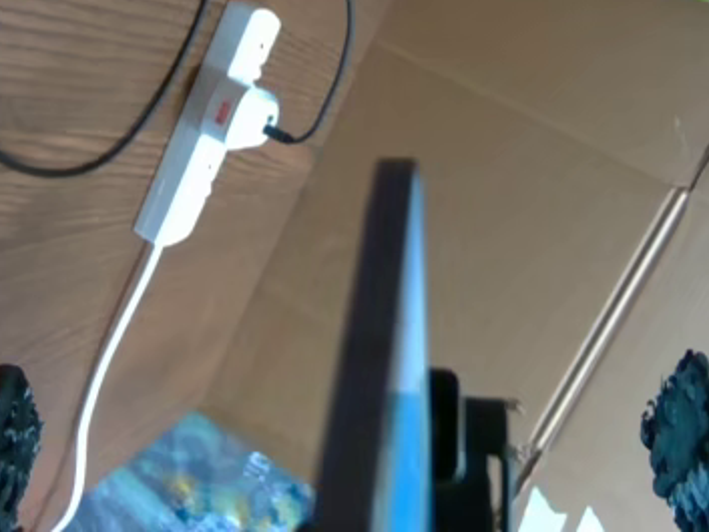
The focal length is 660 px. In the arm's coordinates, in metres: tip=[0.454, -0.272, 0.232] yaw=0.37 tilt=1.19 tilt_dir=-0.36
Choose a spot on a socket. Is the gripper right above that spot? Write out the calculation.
Socket: pixel (205, 119)
Going straight down, the gripper lands: left of the picture
Offset right in the picture ≈ 0.152 m
Offset up in the picture ≈ -0.322 m
Picture right, in the arm's axes = (cos(yaw), sin(yaw)) = (cos(0.37), sin(0.37)) = (0.932, 0.362)
Picture up, in the arm's axes = (-sin(yaw), cos(yaw)) = (-0.362, 0.932)
Move = offset right * picture right + offset up * picture up = 0.152 * (0.932, 0.362) + (-0.322) * (-0.362, 0.932) = (0.258, -0.245) m
Target = tip + move = (0.454, -0.272) + (0.258, -0.245) = (0.712, -0.517) m
Distance to move = sqrt(0.258^2 + (-0.245)^2) = 0.356 m
Lined up (within 0.02 m)? 0.356 >= 0.02, so no
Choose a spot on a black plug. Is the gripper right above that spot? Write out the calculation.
Black plug: pixel (286, 137)
Going straight down, the gripper lands: left of the picture
Offset right in the picture ≈ 0.178 m
Offset up in the picture ≈ -0.348 m
Picture right, in the arm's axes = (cos(yaw), sin(yaw)) = (cos(0.37), sin(0.37)) = (0.932, 0.362)
Picture up, in the arm's axes = (-sin(yaw), cos(yaw)) = (-0.362, 0.932)
Move = offset right * picture right + offset up * picture up = 0.178 * (0.932, 0.362) + (-0.348) * (-0.362, 0.932) = (0.292, -0.260) m
Target = tip + move = (0.454, -0.272) + (0.292, -0.260) = (0.746, -0.532) m
Distance to move = sqrt(0.292^2 + (-0.260)^2) = 0.391 m
Lined up (within 0.02 m)? 0.391 >= 0.02, so no
